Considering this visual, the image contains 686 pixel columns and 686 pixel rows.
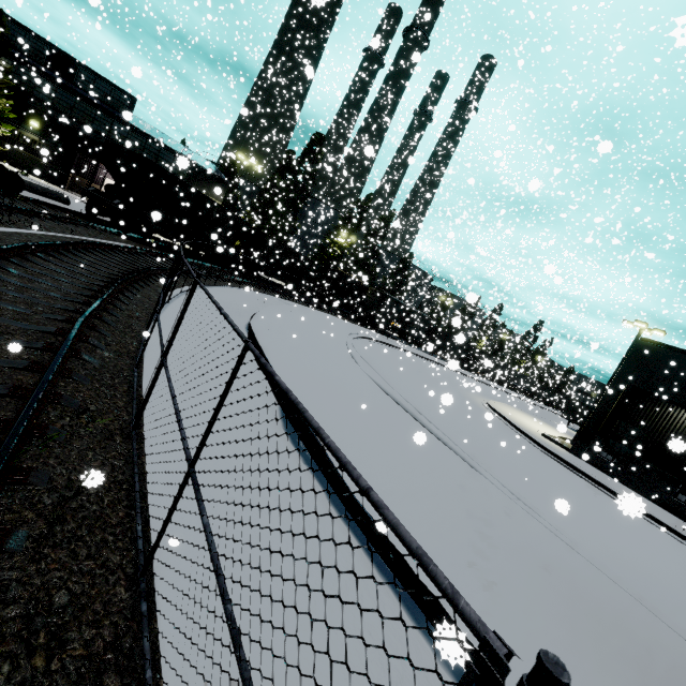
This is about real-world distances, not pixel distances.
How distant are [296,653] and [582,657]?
363cm

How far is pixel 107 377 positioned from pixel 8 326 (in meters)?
1.63

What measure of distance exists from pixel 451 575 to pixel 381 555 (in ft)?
2.97

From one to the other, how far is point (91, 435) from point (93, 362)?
1.84m

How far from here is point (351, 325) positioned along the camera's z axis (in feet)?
116

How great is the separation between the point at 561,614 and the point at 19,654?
5789 millimetres

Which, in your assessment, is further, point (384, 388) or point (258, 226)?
point (258, 226)

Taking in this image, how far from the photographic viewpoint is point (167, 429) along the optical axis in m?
4.69

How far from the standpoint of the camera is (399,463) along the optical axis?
691 centimetres

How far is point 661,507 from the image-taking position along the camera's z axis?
17484mm

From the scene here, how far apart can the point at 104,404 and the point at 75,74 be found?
4021 centimetres

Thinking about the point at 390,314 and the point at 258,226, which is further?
the point at 390,314

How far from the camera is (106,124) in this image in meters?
29.8

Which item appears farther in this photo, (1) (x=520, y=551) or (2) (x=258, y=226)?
(2) (x=258, y=226)

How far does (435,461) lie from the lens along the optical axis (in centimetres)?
803

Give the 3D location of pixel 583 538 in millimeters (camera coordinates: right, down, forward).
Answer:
(6078, 4941, 8664)

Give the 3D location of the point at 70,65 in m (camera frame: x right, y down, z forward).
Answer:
(-23.30, -23.67, 29.30)

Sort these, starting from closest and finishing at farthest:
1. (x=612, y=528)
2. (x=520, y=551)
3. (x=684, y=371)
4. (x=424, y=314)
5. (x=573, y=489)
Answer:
1. (x=520, y=551)
2. (x=612, y=528)
3. (x=573, y=489)
4. (x=684, y=371)
5. (x=424, y=314)

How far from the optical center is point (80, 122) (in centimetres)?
2878

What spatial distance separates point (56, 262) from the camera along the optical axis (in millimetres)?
9023

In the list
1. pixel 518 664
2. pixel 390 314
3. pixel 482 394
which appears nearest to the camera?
pixel 518 664

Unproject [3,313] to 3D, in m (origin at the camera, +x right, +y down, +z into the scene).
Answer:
(-5.23, -0.45, 5.29)

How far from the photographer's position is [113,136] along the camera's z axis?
99.2 feet
